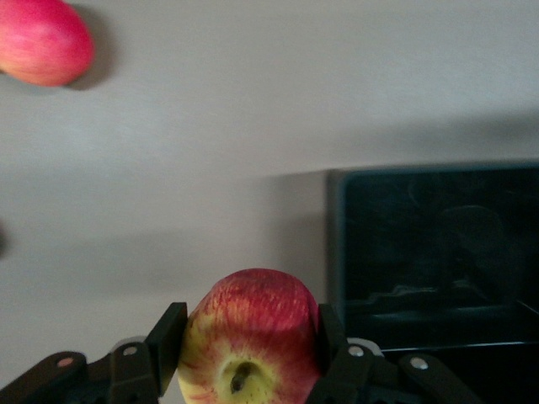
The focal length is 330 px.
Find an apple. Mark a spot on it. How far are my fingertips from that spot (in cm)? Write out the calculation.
Where the fingertips would meet: pixel (251, 329), depth ≈ 16.4 cm
Apple: pixel (248, 337), depth ≈ 12.6 cm
Ahead = object depth - fingertip depth = 12.6 - 16.4 = -3.8 cm
Right of the fingertips ≈ 0.1 cm
Down from the fingertips ≈ -1.1 cm
Total distance = sqrt(ahead^2 + right^2 + down^2) = sqrt((-3.8)^2 + 0.1^2 + (-1.1)^2) = 4.0 cm
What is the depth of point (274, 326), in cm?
12.8
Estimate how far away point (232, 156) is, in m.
0.338
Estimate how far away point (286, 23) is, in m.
0.312
